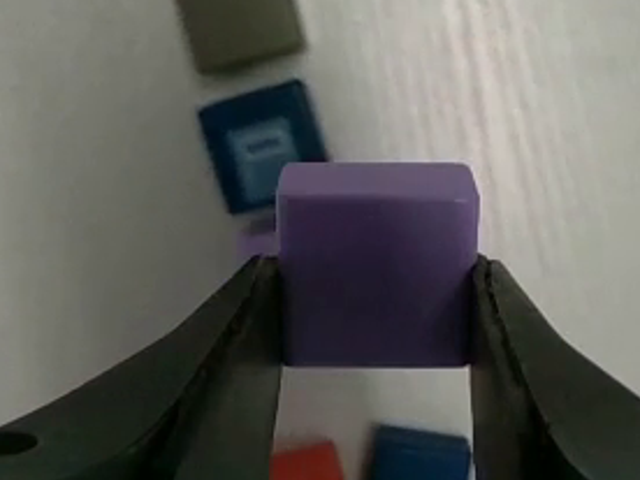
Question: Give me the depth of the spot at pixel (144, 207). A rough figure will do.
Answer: 27 cm

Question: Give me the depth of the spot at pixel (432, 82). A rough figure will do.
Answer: 26 cm

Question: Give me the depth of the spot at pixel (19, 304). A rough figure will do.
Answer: 28 cm

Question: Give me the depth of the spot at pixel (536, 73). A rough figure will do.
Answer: 26 cm

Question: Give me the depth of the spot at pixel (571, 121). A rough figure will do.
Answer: 26 cm

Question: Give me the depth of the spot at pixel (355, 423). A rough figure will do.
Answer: 28 cm

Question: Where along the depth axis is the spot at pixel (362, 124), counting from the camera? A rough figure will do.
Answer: 27 cm

